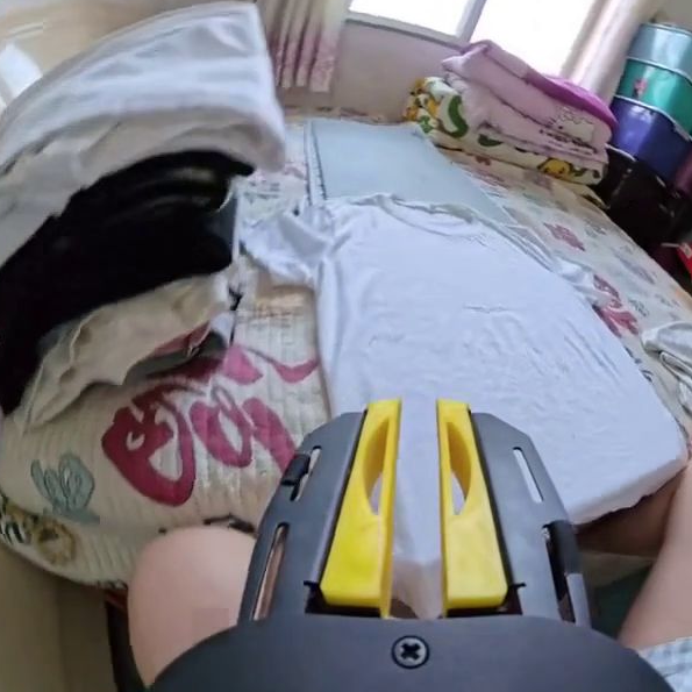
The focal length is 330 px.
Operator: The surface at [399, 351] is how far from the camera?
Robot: It's about 35.8 cm away.
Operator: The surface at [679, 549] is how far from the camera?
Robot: It's about 22.7 cm away.
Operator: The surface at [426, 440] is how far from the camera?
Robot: It's about 28.4 cm away.
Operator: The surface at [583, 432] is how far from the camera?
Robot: It's about 30.4 cm away.
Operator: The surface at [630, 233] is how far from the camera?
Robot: It's about 147.9 cm away.
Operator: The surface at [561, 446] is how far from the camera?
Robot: It's about 28.8 cm away.
